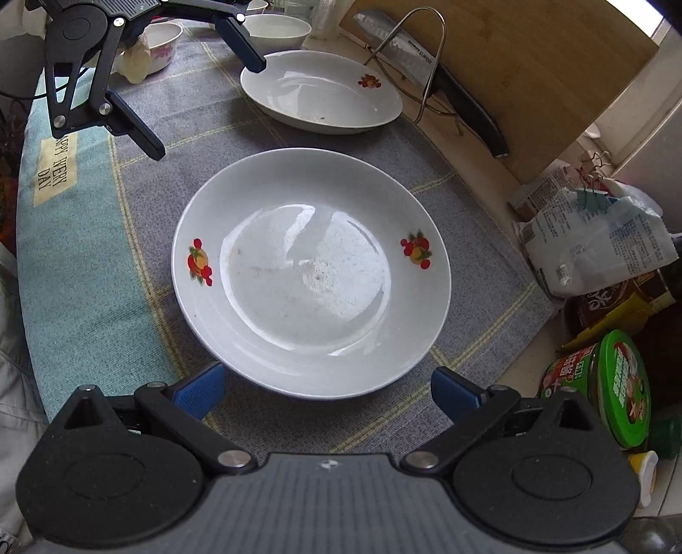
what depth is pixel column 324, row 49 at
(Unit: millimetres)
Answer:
425 millimetres
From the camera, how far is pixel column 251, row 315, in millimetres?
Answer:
199 millimetres
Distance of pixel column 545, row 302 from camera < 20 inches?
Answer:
yes
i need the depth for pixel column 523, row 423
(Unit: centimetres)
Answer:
7.8 centimetres
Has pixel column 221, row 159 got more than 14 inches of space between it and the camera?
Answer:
no
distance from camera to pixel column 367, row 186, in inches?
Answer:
9.6 inches
